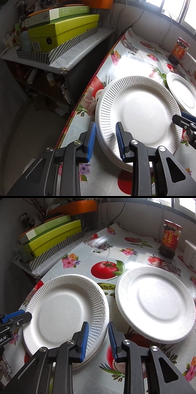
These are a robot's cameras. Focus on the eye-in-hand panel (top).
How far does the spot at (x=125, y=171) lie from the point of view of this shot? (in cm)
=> About 10.0 centimetres.
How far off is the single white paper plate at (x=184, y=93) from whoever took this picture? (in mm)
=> About 192 millimetres.
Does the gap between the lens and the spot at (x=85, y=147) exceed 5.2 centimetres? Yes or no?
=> Yes.
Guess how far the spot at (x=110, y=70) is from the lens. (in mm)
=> About 197 millimetres.
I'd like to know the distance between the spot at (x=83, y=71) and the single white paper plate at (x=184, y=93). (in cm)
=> About 36.4 centimetres.
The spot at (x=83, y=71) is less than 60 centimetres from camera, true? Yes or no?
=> Yes.
